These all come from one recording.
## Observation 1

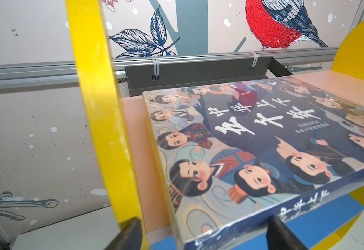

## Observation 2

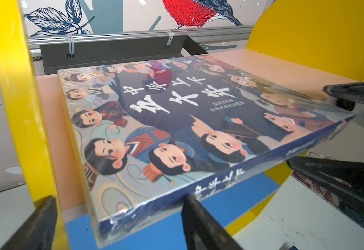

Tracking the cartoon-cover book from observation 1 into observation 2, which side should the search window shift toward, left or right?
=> Left.
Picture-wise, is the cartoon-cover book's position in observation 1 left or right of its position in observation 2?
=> Right.
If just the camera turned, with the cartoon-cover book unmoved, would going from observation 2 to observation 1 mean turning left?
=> Yes.
